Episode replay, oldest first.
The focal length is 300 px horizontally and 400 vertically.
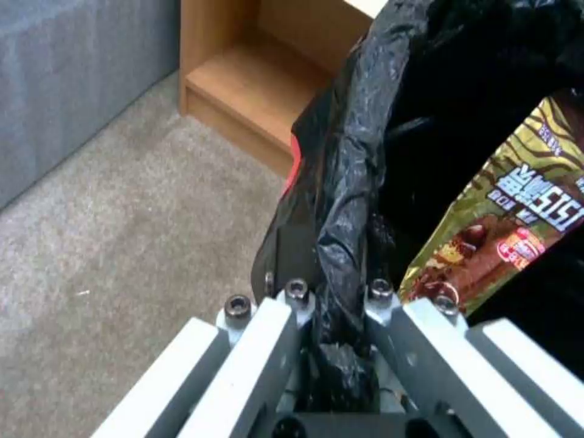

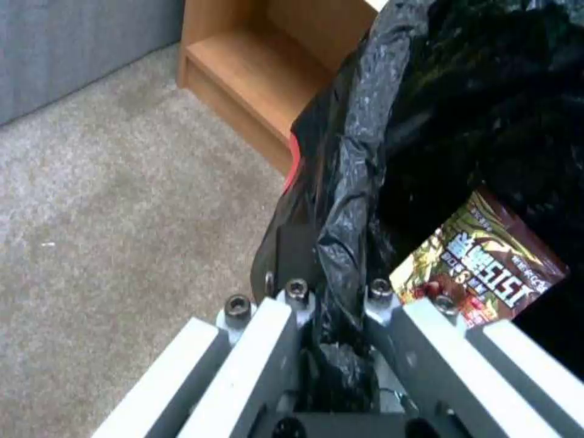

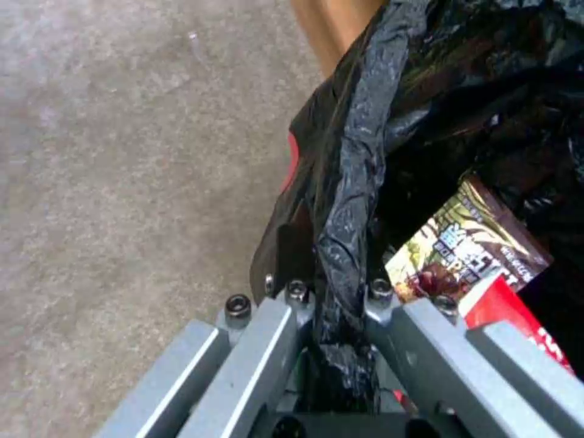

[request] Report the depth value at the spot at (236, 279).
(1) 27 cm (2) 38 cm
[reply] (2)
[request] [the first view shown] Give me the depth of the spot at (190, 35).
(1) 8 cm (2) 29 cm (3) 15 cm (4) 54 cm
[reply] (4)
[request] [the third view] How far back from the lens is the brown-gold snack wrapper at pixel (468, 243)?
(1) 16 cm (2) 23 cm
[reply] (2)
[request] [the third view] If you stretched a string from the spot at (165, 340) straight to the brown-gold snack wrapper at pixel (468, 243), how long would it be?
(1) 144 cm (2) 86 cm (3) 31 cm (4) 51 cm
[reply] (3)
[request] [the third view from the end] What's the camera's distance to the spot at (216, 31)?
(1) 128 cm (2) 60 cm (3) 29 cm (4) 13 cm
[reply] (2)
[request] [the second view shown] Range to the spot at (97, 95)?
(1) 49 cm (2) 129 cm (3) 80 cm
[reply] (1)
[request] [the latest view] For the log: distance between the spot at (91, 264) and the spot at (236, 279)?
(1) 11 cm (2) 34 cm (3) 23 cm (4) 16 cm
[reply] (4)
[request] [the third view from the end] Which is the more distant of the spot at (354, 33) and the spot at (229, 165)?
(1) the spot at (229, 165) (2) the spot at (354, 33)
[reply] (2)
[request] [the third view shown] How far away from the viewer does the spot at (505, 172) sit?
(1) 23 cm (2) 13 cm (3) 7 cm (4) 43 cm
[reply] (1)
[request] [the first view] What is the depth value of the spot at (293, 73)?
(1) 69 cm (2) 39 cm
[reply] (1)
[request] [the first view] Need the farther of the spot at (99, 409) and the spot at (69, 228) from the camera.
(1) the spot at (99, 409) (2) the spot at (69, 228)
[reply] (2)
